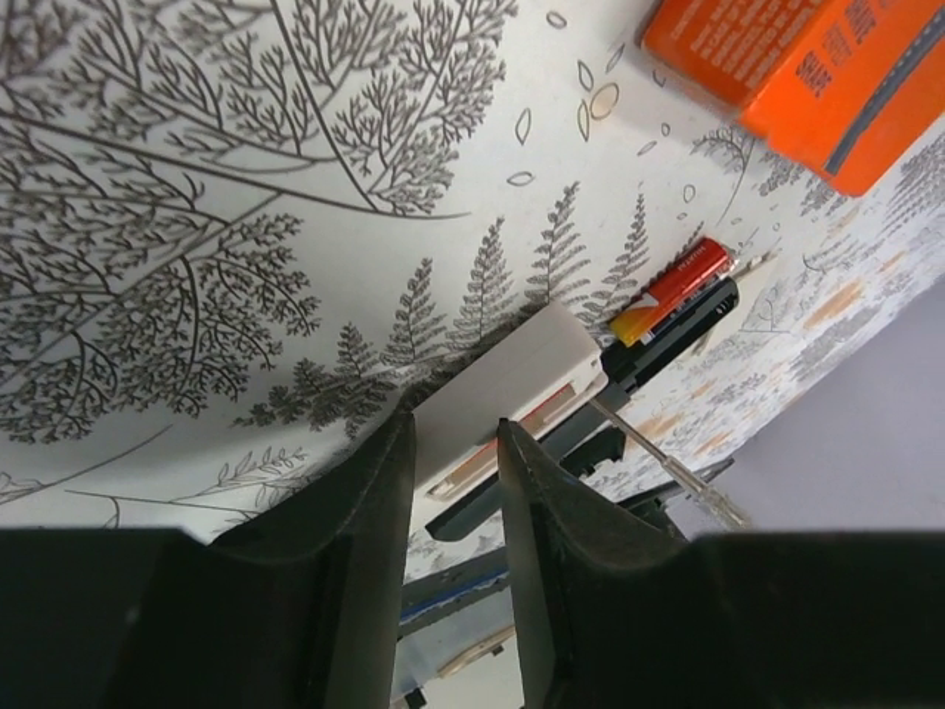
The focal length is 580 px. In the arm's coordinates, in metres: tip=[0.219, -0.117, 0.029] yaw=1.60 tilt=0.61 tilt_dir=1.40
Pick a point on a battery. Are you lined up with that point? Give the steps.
Battery: at (706, 259)
Spot straight below the gripper: (449, 421)
Error right in the picture ≈ 0.100 m
Error up in the picture ≈ -0.002 m
Picture right, in the arm's axes = (cos(yaw), sin(yaw)) = (cos(1.60), sin(1.60)) = (-0.029, 1.000)
Picture up, in the arm's axes = (-sin(yaw), cos(yaw)) = (-1.000, -0.029)
Move = error right × picture right + error up × picture up = 0.100 × (-0.029, 1.000) + (-0.002) × (-1.000, -0.029) = (-0.001, 0.100) m
Goal = tip + move = (0.219, -0.117) + (-0.001, 0.100) = (0.218, -0.017) m
Distance to move = √((-0.001)² + 0.100²) = 0.100 m
Lined up (within 0.02 m)? 0.100 ≥ 0.02, so no
